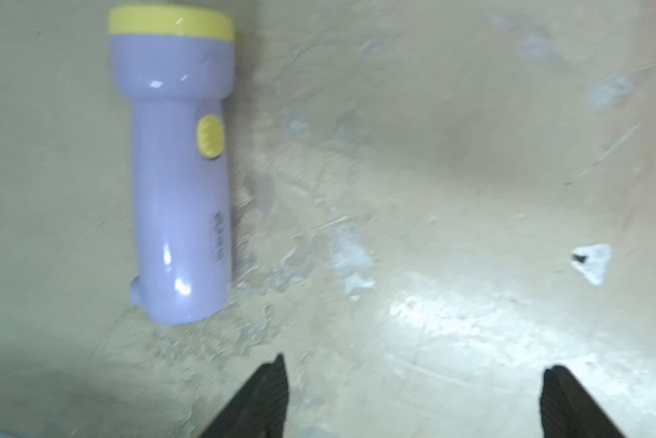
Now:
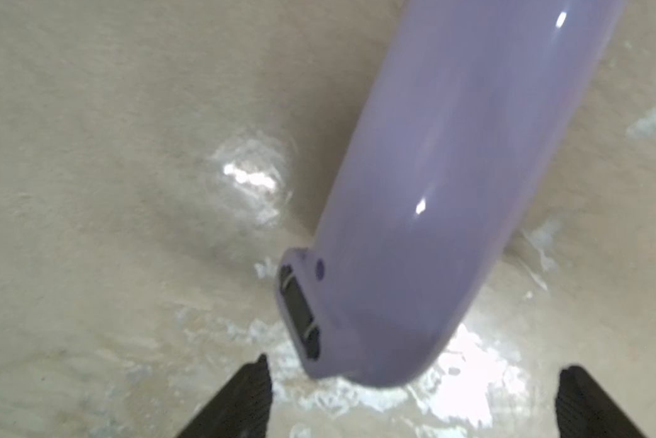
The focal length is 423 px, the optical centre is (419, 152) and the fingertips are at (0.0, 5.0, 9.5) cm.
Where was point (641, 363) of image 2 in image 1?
[443, 184]
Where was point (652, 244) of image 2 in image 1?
[406, 109]
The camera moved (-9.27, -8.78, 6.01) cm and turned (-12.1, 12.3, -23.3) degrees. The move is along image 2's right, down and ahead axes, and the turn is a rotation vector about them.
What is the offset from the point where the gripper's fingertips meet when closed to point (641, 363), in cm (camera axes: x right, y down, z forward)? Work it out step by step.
Same point in image 1: (443, 184)
Lens distortion: small
Without the rotation = (443, 184) rotated by (12.1, -12.3, 23.3) degrees = (357, 85)
Disparity in x = 357 - 641 = -284 px
Pixels from centre = 357 - 419 = -62 px
Depth = (focal length * move right - pixels from centre * move ahead) / disparity = (423 * (-9.27) - (-62) * 6.01) / (-284) = (-3921.21 - (-372.62)) / (-284) = -3548.59 / (-284) = 12.5 cm
Right of the camera: about 6.6 cm
Down from the camera: about 5.9 cm
From the fingertips = (right, down, depth) - fingertips = (6.6, 5.9, 12.5) - (0.0, 5.0, 9.5) = (6.6, 0.9, 3.0) cm
If I closed now, would that point be between the fingertips? no
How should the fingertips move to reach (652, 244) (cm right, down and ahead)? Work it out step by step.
Same point in image 1: (406, 109)
Lens distortion: small
Without the rotation = (406, 109) rotated by (12.1, -12.3, 23.3) degrees = (351, -6)
Disparity in x = 351 - 652 = -301 px
Pixels from centre = 351 - 419 = -68 px
Depth = (focal length * move right - pixels from centre * move ahead) / disparity = (423 * (-9.27) - (-68) * 6.01) / (-301) = (-3921.21 - (-408.68)) / (-301) = -3512.53 / (-301) = 11.7 cm
Right of the camera: about 6.5 cm
Down from the camera: about 2.4 cm
From the fingertips = (right, down, depth) - fingertips = (6.5, 2.4, 11.7) - (0.0, 5.0, 9.5) = (6.5, -2.6, 2.2) cm
If I closed now, would that point be between the fingertips? no
